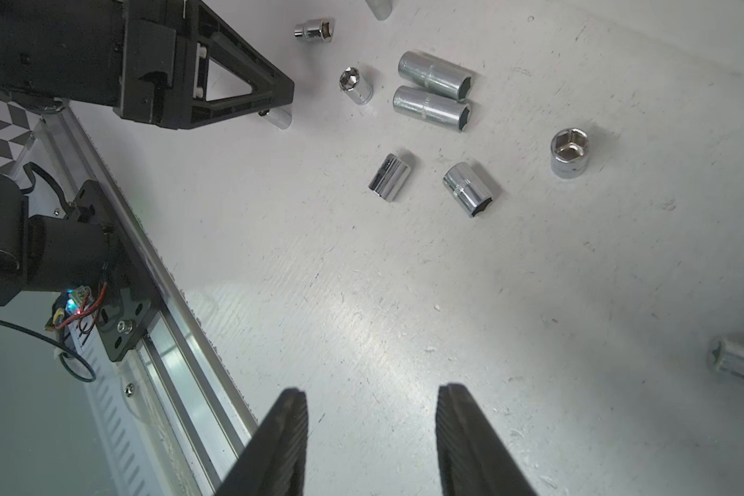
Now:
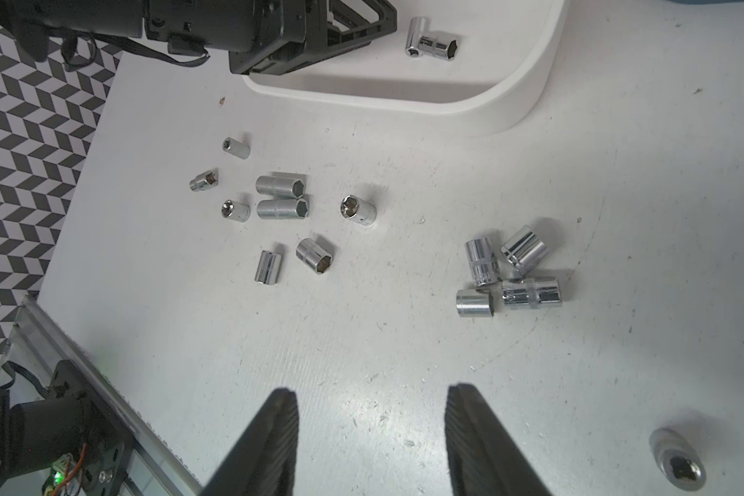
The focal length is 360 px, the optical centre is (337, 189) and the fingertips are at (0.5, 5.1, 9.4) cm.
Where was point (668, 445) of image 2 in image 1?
out of view
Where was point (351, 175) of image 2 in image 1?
[556, 97]
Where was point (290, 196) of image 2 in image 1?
[450, 95]
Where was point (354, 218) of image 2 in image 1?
[566, 162]
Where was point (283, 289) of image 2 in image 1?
[400, 213]
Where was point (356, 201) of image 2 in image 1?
[583, 139]
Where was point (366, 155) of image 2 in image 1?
[593, 76]
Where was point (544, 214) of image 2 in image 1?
out of view
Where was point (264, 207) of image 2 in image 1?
[407, 97]
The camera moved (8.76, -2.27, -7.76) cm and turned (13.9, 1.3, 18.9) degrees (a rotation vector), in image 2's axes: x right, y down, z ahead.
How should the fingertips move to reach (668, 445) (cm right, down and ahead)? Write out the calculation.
In image 1: out of view, so can't triangulate
Depth ≈ 15.0 cm
Right of the camera ≈ 13.9 cm
Down from the camera ≈ 10.0 cm
Offset = (right, down, depth) − fingertips = (13.9, 10.0, 15.0) − (0.5, 5.1, 9.4) = (13.4, 4.9, 5.6) cm
Between the fingers? no
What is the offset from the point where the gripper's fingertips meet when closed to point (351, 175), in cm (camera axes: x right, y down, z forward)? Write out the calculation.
In image 1: (556, 97)
Lens distortion: small
Without the rotation = (556, 97) rotated by (-13.9, -1.3, -18.9) degrees = (509, 125)
Disparity in x = 509 − 351 = 158 px
Pixels from centre = 509 − 337 = 172 px
Depth = (focal length × move right − pixels from centre × move ahead) / disparity = (360 × 8.76 − 172 × (-7.76)) / 158 = (3153.6 − (-1334.72)) / 158 = 4488.32 / 158 = 28.4 cm
Right of the camera = (x − centre x) × depth / focal length = (351 − 337) × 28.4 / 360 = 1.1 cm
Down from the camera = (y − centre y) × depth / focal length = (175 − 189) × 28.4 / 360 = -1.1 cm
Offset = (right, down, depth) − fingertips = (1.1, -1.1, 28.4) − (0.5, 5.1, 9.4) = (0.6, -6.2, 19.0) cm
Between the fingers? no
